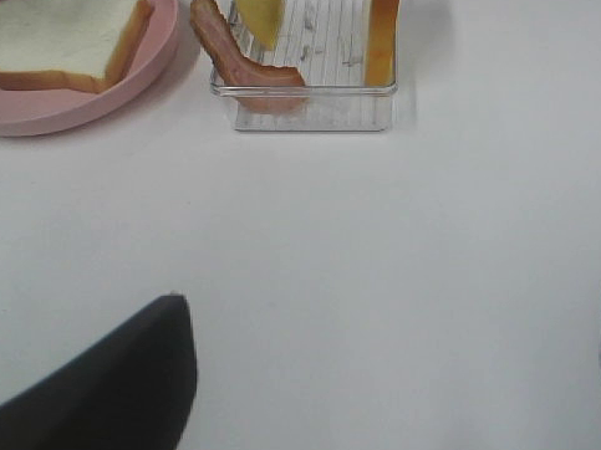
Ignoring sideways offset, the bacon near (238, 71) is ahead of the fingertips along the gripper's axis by 35 cm.
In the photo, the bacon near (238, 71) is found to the left of the gripper.
